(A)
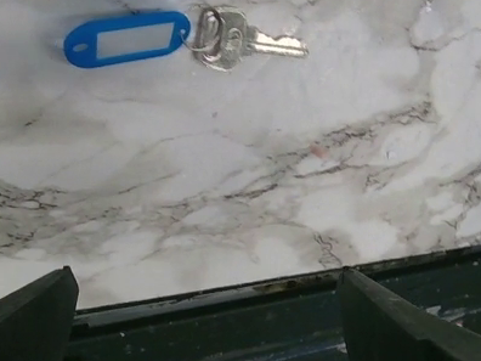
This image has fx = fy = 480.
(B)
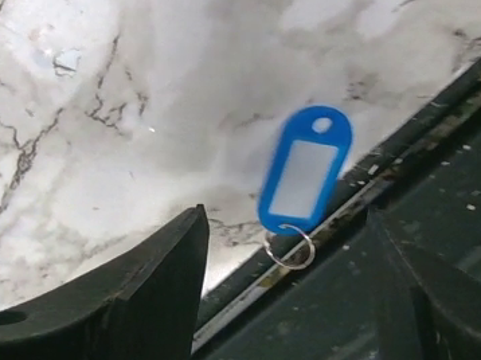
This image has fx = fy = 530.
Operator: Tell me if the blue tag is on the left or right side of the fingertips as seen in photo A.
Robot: Left.
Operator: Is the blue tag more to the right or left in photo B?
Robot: Right.
